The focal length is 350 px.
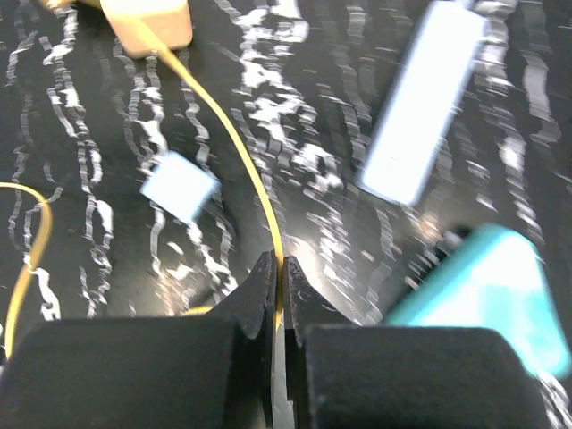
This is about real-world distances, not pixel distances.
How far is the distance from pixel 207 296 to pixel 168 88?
17.9 centimetres

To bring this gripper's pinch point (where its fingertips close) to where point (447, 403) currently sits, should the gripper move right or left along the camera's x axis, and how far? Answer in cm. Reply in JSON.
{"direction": "right", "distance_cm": 1.6}

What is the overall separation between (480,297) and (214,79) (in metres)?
0.283

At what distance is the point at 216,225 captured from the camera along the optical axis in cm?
29.6

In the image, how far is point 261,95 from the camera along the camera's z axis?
0.301 metres

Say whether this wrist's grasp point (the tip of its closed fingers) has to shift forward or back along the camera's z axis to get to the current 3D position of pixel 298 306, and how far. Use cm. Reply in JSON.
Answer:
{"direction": "back", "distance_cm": 6.2}

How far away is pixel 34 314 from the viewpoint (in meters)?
0.281

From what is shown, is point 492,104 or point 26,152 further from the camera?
point 492,104

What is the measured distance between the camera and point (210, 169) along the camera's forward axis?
11.67 inches

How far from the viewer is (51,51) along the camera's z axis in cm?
28.4

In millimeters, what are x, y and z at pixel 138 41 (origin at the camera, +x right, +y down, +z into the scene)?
(-116, -138, 269)

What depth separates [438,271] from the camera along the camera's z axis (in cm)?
31.0

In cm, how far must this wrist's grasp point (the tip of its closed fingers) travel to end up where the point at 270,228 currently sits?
15.0

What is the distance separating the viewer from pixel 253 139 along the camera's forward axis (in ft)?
0.984

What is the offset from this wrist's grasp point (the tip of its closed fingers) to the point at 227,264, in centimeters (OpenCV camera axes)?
(-4.9, 2.0, 14.8)

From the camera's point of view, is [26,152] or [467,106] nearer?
[26,152]

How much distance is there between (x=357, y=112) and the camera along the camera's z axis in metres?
0.309

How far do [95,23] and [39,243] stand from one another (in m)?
0.188

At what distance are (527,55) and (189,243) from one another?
35.8cm

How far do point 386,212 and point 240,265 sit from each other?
13.7 centimetres

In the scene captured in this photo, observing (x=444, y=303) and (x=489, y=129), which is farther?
(x=489, y=129)

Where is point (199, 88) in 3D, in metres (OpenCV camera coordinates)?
(-0.074, -0.110, 0.295)

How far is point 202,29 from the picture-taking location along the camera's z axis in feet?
0.973

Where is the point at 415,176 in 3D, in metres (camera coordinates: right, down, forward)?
(0.105, -0.034, 0.285)

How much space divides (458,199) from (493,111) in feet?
0.297
